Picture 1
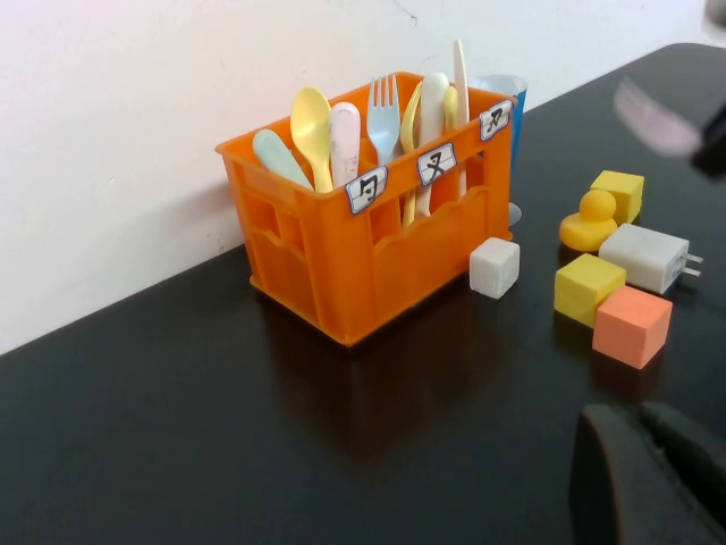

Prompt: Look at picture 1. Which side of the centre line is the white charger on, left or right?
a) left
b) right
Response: b

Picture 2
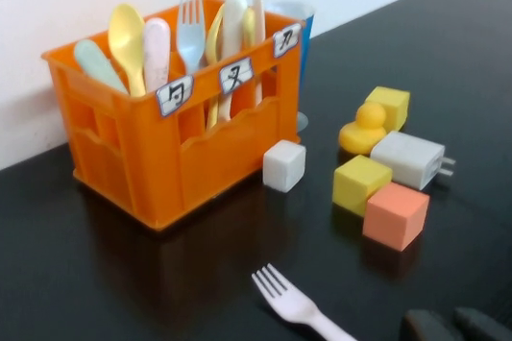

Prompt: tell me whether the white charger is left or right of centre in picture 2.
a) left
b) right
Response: b

